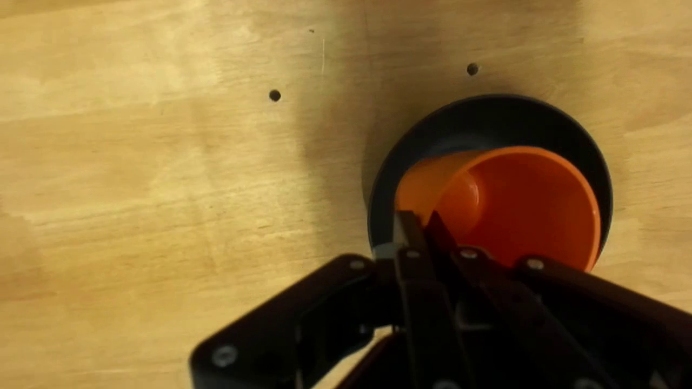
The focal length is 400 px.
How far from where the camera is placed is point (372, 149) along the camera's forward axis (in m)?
0.327

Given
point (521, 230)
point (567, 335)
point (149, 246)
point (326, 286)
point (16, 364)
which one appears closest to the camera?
point (567, 335)

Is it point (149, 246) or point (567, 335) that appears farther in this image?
point (149, 246)

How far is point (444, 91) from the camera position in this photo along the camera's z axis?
319mm

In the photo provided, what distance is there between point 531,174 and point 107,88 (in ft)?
1.032

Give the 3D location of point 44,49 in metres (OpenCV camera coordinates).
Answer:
(-0.236, -0.114, 0.310)

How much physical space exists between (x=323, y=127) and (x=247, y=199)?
0.088 meters

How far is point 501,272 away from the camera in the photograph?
0.119m

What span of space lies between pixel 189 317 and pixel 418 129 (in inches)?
10.27

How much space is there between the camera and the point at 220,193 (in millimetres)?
333

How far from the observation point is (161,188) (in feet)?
1.089

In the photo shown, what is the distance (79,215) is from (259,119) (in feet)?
0.575

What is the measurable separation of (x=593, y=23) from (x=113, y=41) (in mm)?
374

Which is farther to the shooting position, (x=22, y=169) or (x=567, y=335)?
(x=22, y=169)

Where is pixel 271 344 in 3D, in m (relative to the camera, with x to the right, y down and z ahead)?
(-0.017, 0.033, 0.088)

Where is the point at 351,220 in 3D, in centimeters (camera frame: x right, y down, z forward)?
(0.4, 2.1, 33.9)

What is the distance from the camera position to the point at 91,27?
30.6 cm

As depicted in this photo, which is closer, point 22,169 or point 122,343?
point 22,169

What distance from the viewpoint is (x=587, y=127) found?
326 millimetres

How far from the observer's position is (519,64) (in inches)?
12.41

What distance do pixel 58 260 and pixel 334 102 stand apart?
0.275m

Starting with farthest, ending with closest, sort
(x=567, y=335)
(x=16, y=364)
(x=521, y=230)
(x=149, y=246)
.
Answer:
1. (x=16, y=364)
2. (x=149, y=246)
3. (x=521, y=230)
4. (x=567, y=335)

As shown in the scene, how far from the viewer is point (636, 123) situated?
32.6cm
